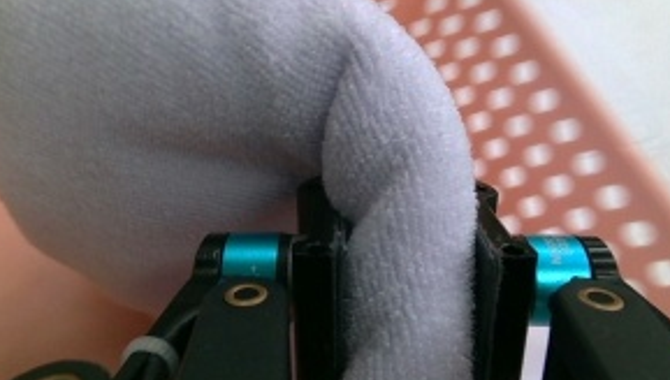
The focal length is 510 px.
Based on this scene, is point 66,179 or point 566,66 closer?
point 66,179

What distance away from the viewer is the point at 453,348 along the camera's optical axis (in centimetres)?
7.7

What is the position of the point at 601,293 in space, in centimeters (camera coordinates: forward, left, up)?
(7.1, -3.8, -1.5)

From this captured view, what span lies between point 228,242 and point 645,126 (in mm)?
374

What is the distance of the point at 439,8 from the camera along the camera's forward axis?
239 millimetres

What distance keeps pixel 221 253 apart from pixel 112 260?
0.043 metres

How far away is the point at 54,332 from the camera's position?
15.6cm

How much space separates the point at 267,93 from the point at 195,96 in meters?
0.013

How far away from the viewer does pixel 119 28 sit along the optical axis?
0.274ft

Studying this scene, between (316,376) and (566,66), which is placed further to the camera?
(566,66)

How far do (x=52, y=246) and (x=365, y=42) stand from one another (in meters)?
0.081

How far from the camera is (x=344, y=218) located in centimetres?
8.6

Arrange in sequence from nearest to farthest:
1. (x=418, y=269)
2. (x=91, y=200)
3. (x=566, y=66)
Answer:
1. (x=418, y=269)
2. (x=91, y=200)
3. (x=566, y=66)

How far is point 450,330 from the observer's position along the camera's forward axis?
7.7cm

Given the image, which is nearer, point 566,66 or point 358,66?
point 358,66

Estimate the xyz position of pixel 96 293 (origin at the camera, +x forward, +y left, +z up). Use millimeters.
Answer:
(168, 79, -34)

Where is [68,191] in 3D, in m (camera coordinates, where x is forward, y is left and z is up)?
(0.098, 0.051, 0.000)

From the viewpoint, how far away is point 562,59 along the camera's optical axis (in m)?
0.194

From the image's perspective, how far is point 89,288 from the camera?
168 millimetres

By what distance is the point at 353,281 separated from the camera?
0.263ft

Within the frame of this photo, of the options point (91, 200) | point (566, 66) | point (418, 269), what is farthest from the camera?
point (566, 66)

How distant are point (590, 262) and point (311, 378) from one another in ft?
0.158

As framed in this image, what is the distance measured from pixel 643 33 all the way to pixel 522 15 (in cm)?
33.1
